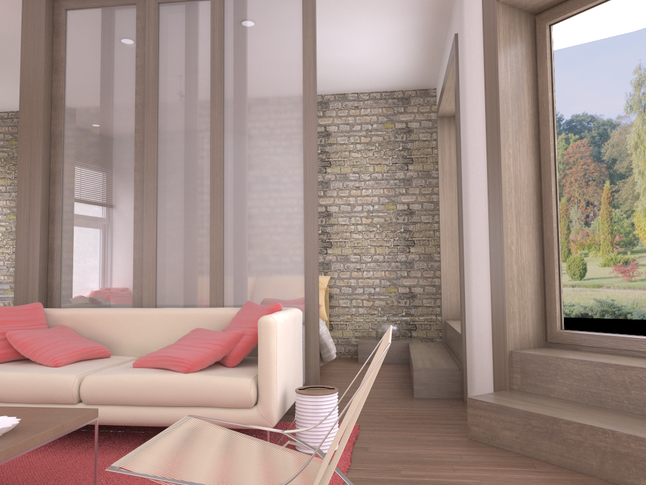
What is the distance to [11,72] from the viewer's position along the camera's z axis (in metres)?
6.15

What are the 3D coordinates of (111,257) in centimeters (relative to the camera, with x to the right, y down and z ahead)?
(-163, 11, 430)

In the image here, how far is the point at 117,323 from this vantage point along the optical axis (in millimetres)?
3892

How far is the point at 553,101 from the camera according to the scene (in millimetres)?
3747

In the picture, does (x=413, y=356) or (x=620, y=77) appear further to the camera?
(x=413, y=356)

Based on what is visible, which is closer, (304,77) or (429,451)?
(429,451)

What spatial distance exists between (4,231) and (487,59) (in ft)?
21.6

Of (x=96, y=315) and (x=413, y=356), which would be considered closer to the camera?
(x=96, y=315)

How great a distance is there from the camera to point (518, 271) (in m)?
3.63

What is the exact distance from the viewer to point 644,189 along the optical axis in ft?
10.6

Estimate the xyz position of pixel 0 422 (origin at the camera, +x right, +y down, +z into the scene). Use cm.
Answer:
(-122, 68, 212)

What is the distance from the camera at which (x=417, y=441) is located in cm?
324

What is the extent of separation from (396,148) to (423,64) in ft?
3.69

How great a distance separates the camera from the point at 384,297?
6.72 m

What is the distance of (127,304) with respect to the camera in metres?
4.26

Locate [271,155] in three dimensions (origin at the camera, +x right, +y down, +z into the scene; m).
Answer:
(-0.38, -0.63, 4.09)

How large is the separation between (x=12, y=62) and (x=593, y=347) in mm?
6033

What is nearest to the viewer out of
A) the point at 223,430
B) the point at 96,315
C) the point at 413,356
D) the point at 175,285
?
the point at 223,430

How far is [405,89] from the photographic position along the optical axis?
268 inches

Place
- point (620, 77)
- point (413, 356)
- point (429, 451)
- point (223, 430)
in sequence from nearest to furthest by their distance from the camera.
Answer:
point (223, 430) → point (429, 451) → point (620, 77) → point (413, 356)

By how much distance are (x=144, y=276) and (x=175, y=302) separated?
0.31m

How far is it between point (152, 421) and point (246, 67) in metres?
2.56

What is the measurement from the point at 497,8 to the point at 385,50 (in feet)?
6.79
